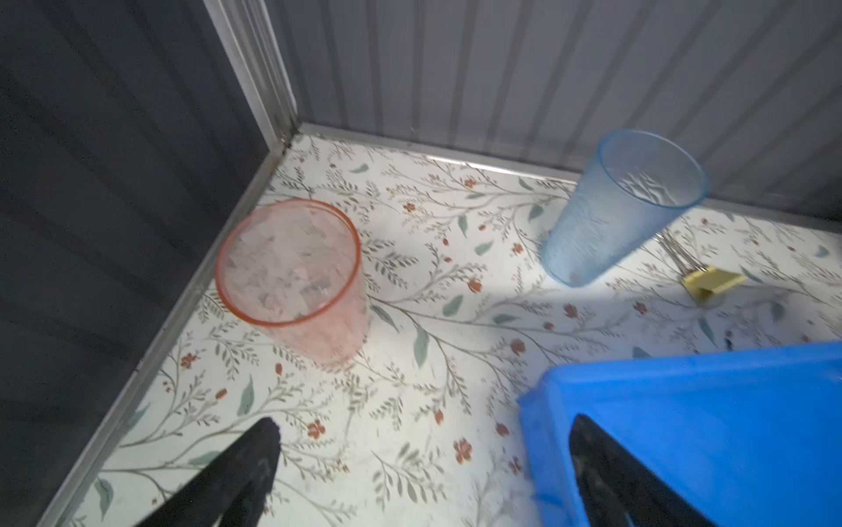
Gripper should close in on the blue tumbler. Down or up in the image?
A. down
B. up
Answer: B
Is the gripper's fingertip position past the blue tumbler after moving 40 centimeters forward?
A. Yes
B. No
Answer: A
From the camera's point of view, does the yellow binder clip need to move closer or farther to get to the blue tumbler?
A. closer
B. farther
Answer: A
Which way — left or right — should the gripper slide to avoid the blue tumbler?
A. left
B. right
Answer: A
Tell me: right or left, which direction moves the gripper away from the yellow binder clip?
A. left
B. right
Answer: A
